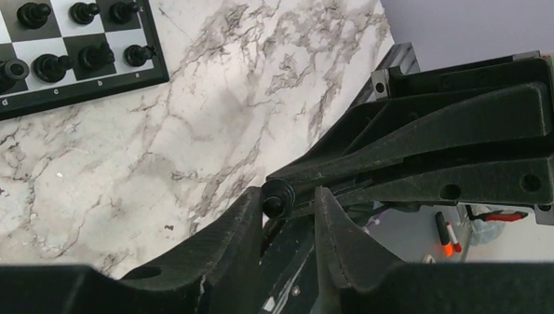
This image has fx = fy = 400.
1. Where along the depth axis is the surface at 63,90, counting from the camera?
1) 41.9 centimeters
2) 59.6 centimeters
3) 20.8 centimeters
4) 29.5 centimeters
4
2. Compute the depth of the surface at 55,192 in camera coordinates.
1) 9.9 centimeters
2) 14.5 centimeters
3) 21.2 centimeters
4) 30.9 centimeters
4
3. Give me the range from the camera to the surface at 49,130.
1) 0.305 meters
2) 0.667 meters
1
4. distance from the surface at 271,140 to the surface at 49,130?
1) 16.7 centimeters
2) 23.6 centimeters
2
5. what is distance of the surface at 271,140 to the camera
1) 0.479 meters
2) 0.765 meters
1
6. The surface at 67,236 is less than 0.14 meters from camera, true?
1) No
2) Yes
1
